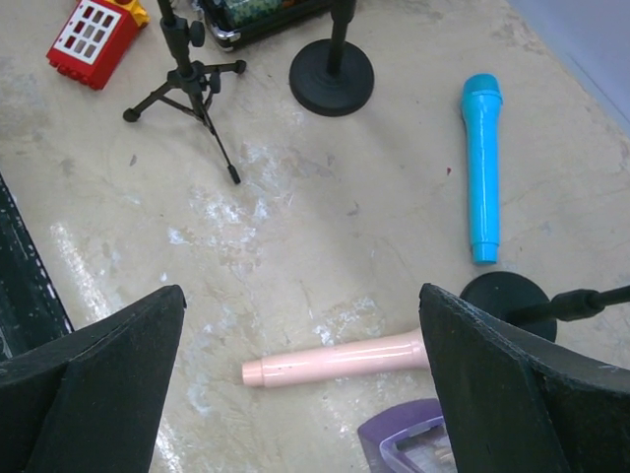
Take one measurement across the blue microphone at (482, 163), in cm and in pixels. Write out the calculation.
Actual size ≈ 23.0 cm
Opposite edges: (482, 74), (482, 263)
Size in the image = 263 - 74 = 189 px
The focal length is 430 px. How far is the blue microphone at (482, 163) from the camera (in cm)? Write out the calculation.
Distance from the camera = focal length · actual size / size in the image = 430 · 23.0 / 189 = 52.3 cm
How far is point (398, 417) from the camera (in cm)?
41.6
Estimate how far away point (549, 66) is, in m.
0.579
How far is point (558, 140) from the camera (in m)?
0.547
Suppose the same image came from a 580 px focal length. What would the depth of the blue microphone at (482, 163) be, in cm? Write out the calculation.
Distance from the camera = focal length · actual size / size in the image = 580 · 23.0 / 189 = 70.6 cm
